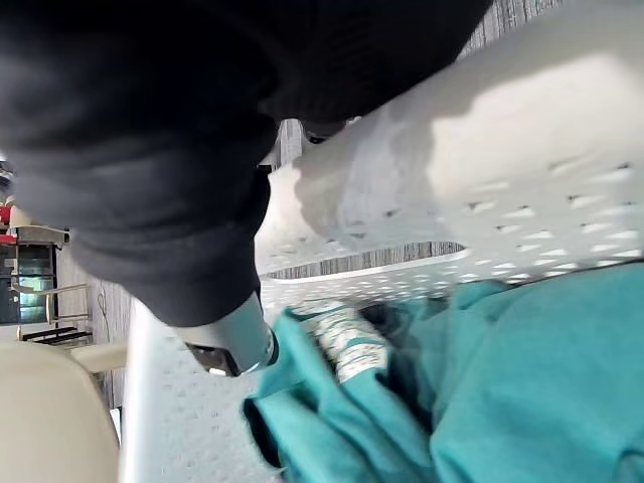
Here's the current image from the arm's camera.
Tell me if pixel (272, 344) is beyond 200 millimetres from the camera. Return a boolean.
false
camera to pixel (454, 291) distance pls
roughly 158 millimetres
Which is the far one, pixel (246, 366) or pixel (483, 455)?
pixel (483, 455)
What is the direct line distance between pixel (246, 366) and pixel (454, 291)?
roughly 118 millimetres
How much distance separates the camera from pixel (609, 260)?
roughly 100 millimetres
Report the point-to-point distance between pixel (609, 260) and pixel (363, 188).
roughly 92 millimetres
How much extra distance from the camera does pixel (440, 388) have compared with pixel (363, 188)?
roughly 78 millimetres
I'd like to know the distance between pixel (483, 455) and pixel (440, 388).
roughly 40 millimetres
